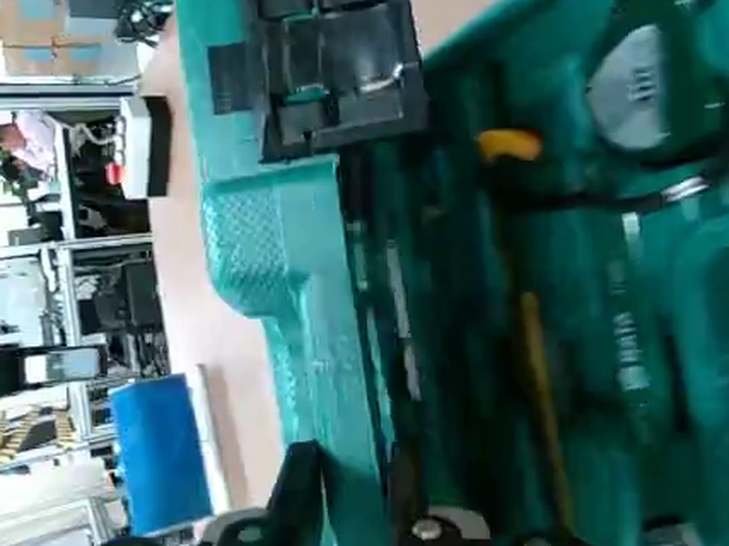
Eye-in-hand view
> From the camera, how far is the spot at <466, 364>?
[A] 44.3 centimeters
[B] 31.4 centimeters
B
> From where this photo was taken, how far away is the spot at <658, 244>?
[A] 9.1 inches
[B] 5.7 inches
A
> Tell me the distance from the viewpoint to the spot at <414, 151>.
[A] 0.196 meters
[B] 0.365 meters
B
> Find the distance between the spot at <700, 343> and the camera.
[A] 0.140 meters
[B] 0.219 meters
B
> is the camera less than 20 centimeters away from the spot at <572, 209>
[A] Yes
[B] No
B
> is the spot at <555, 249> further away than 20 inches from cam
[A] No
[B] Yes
A
